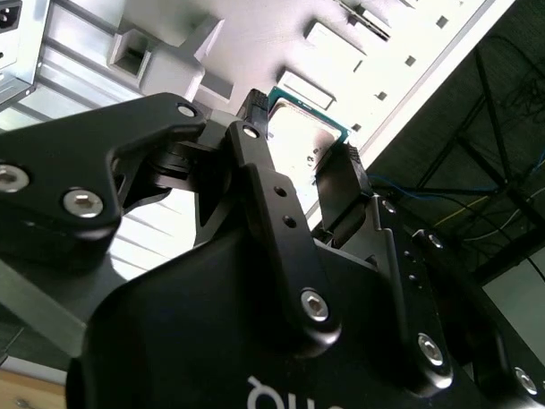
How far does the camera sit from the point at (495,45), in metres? 1.093
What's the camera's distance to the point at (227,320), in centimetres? 6.5
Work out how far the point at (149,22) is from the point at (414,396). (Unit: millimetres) 332
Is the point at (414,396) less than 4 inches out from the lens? yes
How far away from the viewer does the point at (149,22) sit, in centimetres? 30.3
